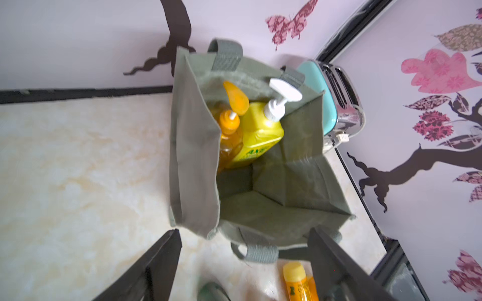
* **end-effector offset to the yellow pump bottle near (x=228, y=118):** left 0.9 inches, up 0.2 inches and forward 7.3 inches
* **end effector lateral offset to the bag near (x=266, y=201):** right 2.4 inches
* **the bag near (x=266, y=201) depth:** 16.5 inches
